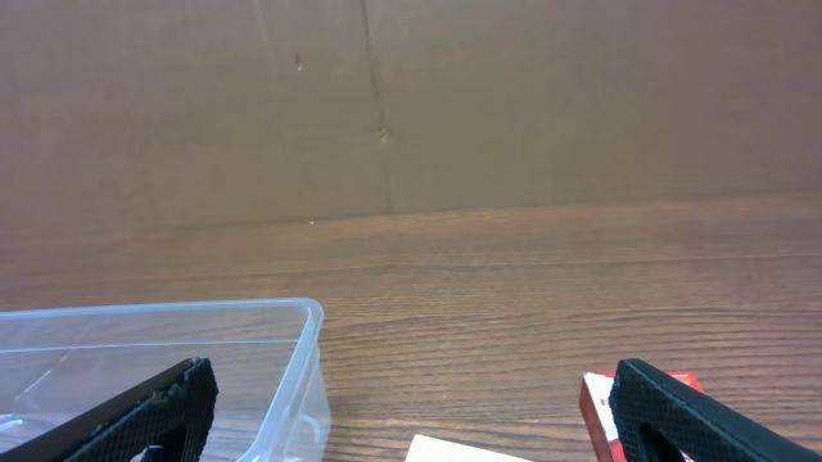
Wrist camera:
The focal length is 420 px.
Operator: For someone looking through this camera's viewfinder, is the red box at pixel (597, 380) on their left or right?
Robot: Right.
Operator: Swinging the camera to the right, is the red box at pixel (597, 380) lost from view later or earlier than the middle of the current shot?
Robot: Later.
